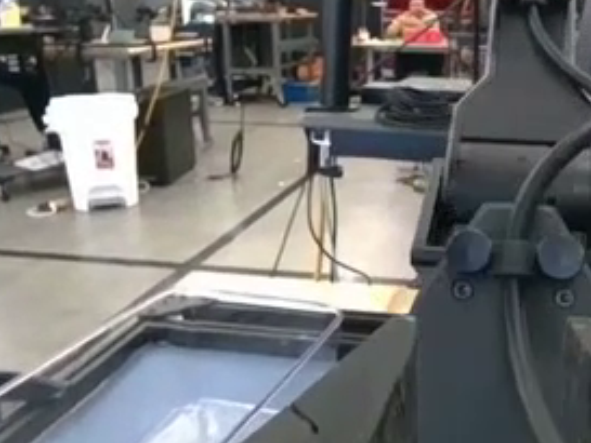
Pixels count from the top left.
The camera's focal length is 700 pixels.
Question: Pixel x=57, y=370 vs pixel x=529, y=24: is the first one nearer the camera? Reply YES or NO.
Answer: NO

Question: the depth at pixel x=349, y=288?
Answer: It's 2.6ft away.

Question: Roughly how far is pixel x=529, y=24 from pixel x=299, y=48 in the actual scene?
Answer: 17.9ft

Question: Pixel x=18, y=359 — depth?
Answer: I'd say 8.2ft.

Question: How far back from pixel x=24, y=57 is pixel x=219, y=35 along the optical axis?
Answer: Roughly 3.2ft.

